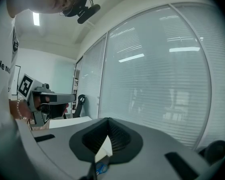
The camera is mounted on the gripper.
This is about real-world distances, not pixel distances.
distance the point at 75,85 to the point at 155,113 = 246.8 cm.
distance the point at 117,71 to the point at 73,48 = 256.4 cm.
distance the point at 94,47 to the point at 109,104 = 119.1 cm.
